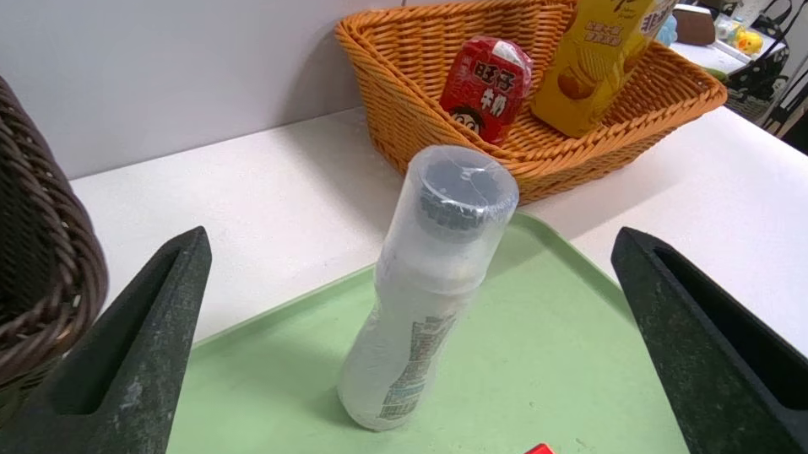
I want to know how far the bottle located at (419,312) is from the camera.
That's 204 millimeters.
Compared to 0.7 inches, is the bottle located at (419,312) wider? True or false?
true
